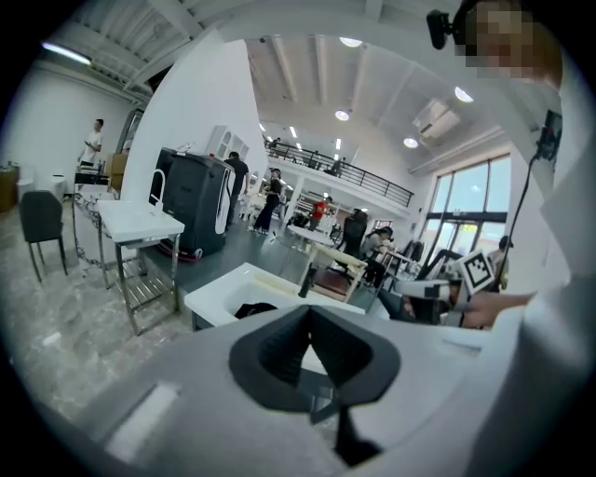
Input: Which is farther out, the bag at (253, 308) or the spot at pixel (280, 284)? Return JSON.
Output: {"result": "spot at pixel (280, 284)"}
